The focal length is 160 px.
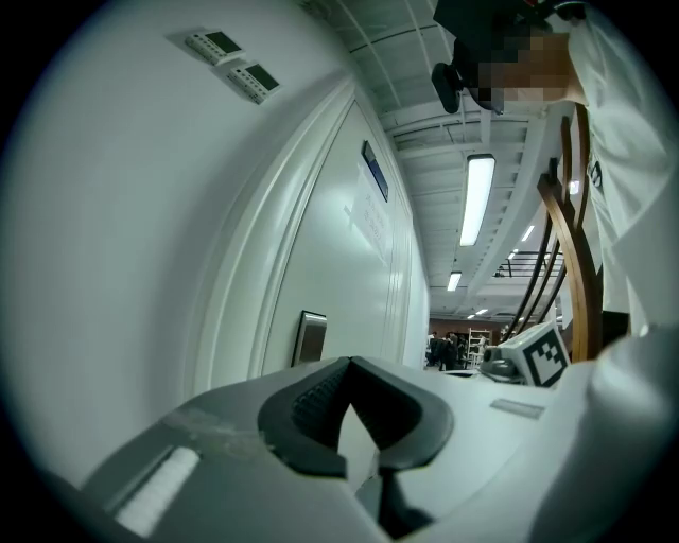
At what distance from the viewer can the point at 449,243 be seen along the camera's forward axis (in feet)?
6.221

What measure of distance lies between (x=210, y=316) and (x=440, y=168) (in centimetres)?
161.9

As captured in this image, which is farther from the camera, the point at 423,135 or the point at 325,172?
the point at 423,135

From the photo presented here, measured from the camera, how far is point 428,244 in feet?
6.645

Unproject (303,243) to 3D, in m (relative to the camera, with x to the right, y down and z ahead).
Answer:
(-0.070, -0.055, 0.288)

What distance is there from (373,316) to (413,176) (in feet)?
4.279

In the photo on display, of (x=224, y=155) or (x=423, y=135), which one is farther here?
(x=423, y=135)

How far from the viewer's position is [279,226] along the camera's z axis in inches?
9.15

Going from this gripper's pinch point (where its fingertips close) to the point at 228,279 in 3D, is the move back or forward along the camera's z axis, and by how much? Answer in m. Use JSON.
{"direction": "forward", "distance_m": 0.048}

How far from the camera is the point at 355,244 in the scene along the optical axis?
1.489ft

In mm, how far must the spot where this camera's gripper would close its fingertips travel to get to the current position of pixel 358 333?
384

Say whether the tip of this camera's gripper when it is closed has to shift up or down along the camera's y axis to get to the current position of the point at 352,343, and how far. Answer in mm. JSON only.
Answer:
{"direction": "down", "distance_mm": 151}

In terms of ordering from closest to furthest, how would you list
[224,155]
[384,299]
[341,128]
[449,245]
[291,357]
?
[224,155], [291,357], [341,128], [384,299], [449,245]

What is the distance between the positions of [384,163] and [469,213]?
118.0 cm

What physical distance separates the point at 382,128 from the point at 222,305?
109.1 centimetres

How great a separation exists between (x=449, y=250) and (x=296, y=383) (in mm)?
2539

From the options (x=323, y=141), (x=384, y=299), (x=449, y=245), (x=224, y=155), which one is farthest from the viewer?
(x=449, y=245)

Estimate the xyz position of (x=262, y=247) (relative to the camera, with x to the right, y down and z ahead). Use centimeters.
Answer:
(-10.9, -3.5, 20.6)

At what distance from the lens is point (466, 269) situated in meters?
2.376

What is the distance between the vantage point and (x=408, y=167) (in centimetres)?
114.2

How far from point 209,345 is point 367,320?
45.7 cm

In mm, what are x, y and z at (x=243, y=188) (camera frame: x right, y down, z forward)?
(-128, -111, 175)

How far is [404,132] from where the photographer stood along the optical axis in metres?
0.836

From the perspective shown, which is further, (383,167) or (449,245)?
(449,245)

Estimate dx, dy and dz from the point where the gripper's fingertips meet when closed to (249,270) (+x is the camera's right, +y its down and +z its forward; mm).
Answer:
(-126, -56, 79)

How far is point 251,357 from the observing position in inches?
7.49

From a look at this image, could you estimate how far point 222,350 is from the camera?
0.150 m
